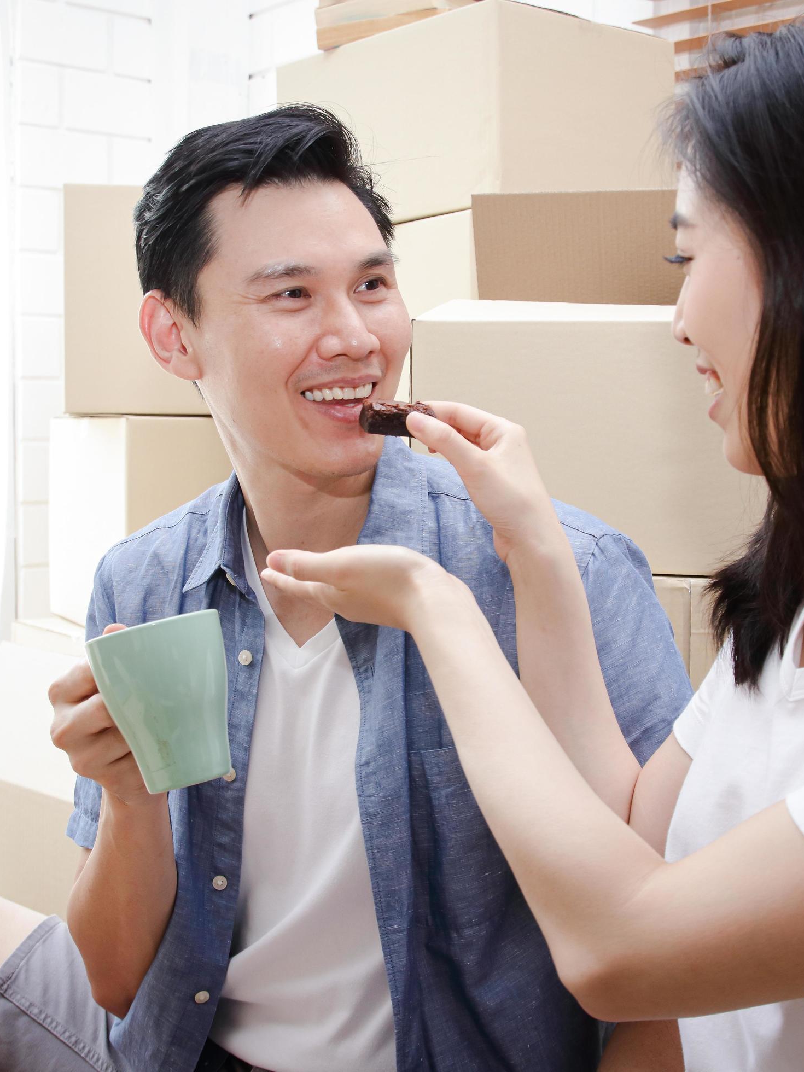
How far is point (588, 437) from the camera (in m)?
1.197
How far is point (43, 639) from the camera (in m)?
2.234
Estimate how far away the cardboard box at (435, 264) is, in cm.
162.9
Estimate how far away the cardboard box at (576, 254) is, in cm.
135.3
